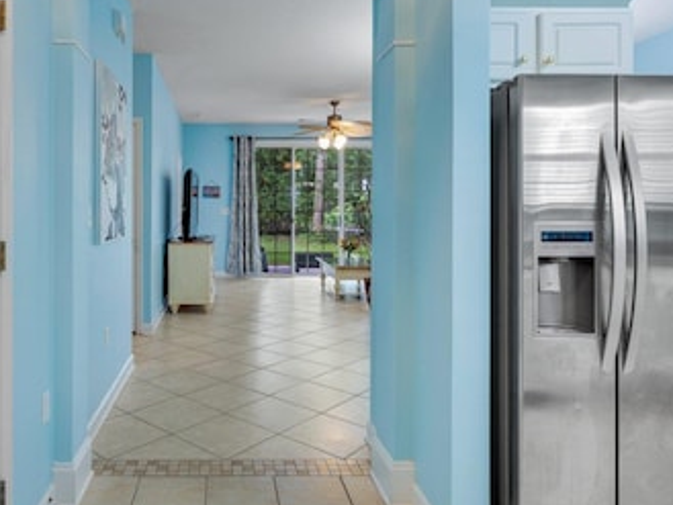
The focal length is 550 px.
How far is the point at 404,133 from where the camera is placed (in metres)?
2.46

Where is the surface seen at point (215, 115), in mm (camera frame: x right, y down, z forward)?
(-2083, -2343, 8943)

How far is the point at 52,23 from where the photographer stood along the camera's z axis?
2.07 meters

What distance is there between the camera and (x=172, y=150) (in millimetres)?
7663

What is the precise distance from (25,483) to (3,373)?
0.52m

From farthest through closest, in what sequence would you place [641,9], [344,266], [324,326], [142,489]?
[344,266] > [324,326] > [641,9] > [142,489]

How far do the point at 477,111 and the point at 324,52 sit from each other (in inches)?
148

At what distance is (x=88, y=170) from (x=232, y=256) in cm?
780

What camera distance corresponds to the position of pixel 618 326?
222 centimetres

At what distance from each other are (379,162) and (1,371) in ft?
6.18

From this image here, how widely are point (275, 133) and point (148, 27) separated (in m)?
5.82

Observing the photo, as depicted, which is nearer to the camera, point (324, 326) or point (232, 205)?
point (324, 326)

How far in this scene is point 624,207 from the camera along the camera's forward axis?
2186 millimetres

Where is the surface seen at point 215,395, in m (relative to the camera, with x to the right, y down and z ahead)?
(-0.87, 0.98, 3.81)

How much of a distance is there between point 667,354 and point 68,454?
2.37 m

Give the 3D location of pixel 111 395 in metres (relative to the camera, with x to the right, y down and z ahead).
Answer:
(-1.50, 0.94, 3.49)

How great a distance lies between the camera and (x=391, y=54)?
2473mm

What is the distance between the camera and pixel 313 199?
417 inches

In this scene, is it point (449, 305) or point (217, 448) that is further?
point (217, 448)

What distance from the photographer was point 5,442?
168cm

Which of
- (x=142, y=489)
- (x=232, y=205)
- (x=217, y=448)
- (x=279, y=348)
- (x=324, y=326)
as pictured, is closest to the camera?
(x=142, y=489)

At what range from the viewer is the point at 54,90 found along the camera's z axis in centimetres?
210
